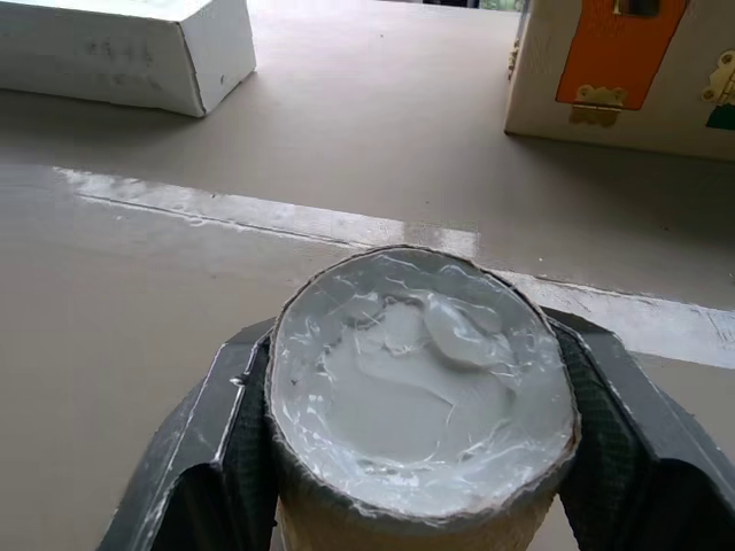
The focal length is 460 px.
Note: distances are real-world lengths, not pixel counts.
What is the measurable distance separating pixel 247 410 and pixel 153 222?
163 mm

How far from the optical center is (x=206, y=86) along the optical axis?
281mm

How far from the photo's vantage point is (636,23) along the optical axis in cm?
23.3

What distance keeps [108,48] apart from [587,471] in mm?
313

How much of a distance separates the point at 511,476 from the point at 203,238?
0.167 metres

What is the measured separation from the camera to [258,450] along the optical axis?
7.2 centimetres

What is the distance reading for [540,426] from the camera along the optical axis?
0.069 meters

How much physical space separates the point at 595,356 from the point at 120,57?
0.299 m

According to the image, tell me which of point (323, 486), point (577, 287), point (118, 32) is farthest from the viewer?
point (118, 32)

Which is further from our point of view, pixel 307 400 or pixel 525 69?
pixel 525 69

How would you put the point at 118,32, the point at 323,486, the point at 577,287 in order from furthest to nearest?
1. the point at 118,32
2. the point at 577,287
3. the point at 323,486

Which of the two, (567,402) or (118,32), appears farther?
(118,32)

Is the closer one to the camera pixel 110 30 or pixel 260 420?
pixel 260 420

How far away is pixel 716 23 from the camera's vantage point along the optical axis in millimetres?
226

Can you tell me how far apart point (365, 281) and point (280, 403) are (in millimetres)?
28

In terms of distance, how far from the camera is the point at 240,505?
0.211 feet

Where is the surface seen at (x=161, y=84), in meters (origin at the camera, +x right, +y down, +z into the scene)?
(-0.120, -0.115, 0.271)

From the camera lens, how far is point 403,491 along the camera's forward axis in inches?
2.47

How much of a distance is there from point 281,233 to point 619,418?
0.160 m

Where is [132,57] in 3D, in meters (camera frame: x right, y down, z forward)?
(-0.134, -0.128, 0.264)

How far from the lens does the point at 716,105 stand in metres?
0.250

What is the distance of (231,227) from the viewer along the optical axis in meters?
0.203

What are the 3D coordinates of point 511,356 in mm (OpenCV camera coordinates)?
(26, 14, 77)
